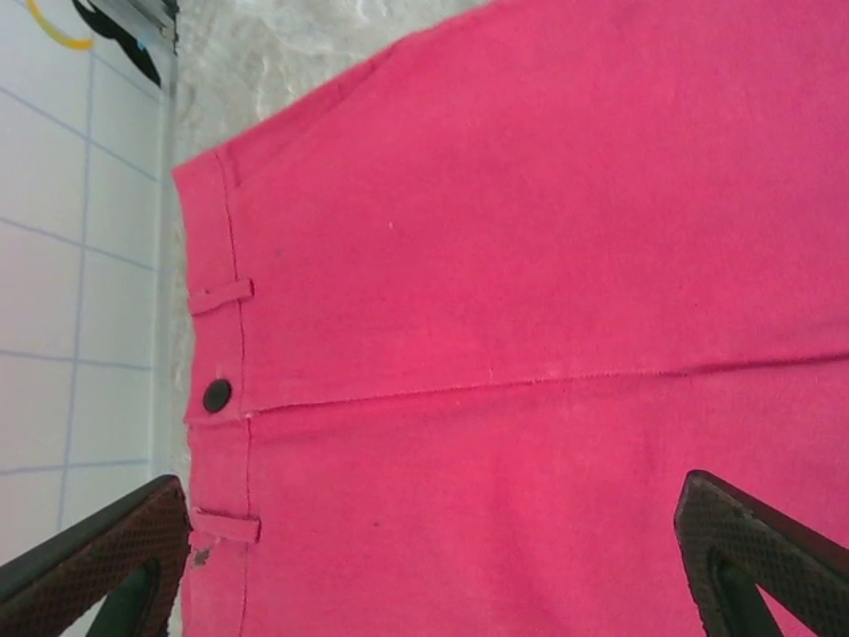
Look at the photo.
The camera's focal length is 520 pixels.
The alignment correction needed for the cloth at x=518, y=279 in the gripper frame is 0.05m to the right and 0.03m down.
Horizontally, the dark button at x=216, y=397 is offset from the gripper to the left.
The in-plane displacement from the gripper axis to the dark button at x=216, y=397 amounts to 0.13m to the left and 0.12m down.
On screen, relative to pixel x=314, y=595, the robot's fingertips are higher.
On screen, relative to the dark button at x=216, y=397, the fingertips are lower.
